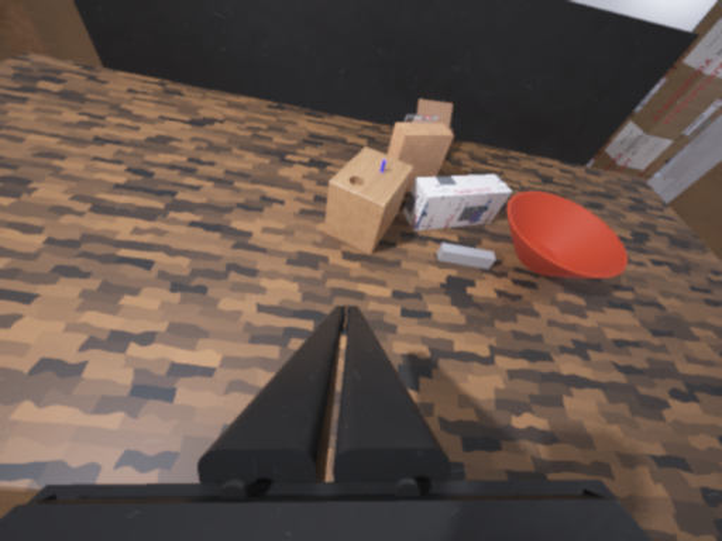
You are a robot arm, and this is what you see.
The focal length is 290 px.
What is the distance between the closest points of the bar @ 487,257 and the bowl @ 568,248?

28mm

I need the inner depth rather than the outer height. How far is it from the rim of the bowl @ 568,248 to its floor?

53mm

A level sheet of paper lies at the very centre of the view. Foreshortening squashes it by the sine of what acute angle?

51°

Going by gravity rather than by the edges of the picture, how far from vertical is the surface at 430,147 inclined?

0°

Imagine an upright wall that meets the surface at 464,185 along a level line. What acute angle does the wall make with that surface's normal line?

0°

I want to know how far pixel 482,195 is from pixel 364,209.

173mm

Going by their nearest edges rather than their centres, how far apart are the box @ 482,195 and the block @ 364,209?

10mm

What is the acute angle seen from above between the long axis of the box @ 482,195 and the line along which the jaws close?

17°

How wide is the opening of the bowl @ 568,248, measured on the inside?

142mm

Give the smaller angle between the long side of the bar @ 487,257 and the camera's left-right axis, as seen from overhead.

4°

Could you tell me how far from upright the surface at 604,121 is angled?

0°

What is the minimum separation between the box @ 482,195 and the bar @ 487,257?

41mm

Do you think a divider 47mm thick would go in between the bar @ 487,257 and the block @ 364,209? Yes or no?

Yes

